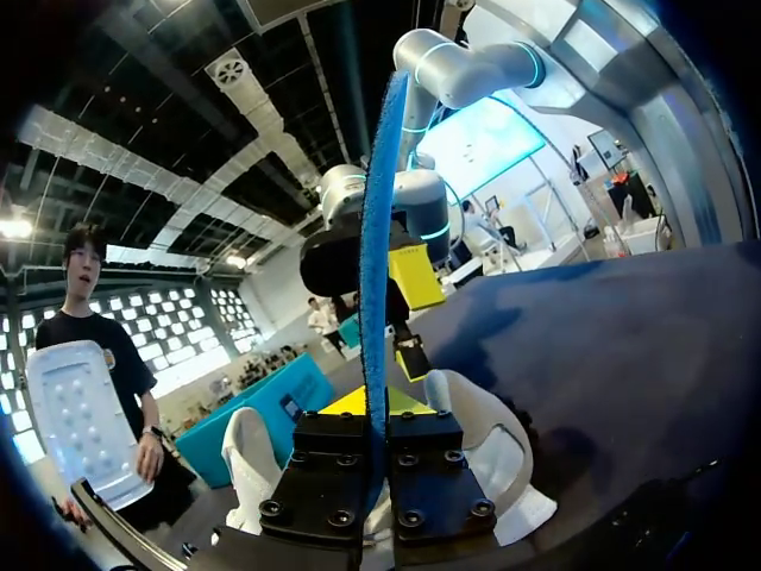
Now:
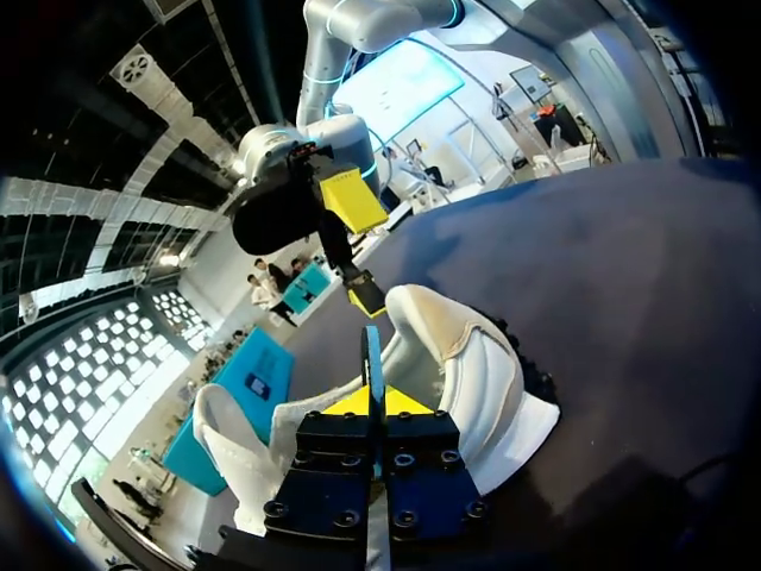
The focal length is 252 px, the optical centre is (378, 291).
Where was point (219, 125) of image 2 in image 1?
[307, 146]
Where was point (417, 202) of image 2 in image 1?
[488, 261]
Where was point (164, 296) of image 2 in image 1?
[223, 293]
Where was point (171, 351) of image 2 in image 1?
[216, 345]
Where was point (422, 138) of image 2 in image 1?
[501, 196]
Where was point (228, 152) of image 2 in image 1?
[313, 175]
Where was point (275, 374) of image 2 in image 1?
[311, 401]
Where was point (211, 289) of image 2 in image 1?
[270, 300]
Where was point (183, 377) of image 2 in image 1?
[220, 372]
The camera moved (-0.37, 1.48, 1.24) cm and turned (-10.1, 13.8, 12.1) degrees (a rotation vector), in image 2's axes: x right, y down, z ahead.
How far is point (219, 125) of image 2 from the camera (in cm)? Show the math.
In image 1: (307, 146)
Lens distortion: too large to triangulate
Depth by eye: about 422.9 cm
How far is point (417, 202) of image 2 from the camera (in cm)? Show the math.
In image 1: (488, 261)
Lens distortion: too large to triangulate
Depth by eye: about 394.0 cm
